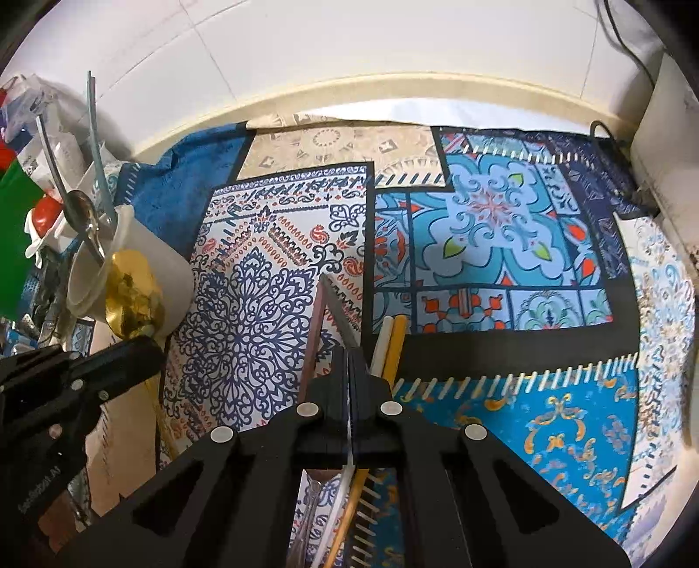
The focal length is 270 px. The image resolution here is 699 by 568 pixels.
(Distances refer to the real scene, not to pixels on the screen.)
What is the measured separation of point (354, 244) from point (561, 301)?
6.33 inches

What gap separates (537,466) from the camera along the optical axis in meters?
0.11

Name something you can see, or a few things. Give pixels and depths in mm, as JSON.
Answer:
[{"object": "thin dark utensil handle", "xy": [338, 305], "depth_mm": 178}, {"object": "brown stick", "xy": [312, 332], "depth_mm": 177}, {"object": "cup", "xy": [170, 271], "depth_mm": 185}, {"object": "yellow chopstick", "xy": [395, 350], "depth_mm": 158}]

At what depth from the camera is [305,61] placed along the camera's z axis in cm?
21.5

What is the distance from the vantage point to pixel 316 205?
0.22 meters

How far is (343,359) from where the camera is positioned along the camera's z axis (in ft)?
0.36

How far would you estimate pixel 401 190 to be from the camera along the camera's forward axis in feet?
0.68

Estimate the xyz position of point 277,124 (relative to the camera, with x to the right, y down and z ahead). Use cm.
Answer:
(-7.2, -18.4, 25.6)

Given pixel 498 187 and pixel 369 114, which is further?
pixel 369 114

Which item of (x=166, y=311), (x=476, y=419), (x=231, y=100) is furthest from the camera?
(x=231, y=100)

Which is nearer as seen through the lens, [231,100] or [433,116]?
[433,116]

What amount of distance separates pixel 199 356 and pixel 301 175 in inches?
7.24

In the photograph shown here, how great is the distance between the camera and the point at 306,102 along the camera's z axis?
0.823 ft

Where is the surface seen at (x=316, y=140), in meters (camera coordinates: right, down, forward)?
(-0.026, -0.157, 0.254)

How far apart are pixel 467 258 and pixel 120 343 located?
21.4 cm

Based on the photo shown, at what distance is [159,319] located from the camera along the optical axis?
11.4 cm

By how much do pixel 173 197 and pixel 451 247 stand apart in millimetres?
319

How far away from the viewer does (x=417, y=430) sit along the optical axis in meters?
0.07
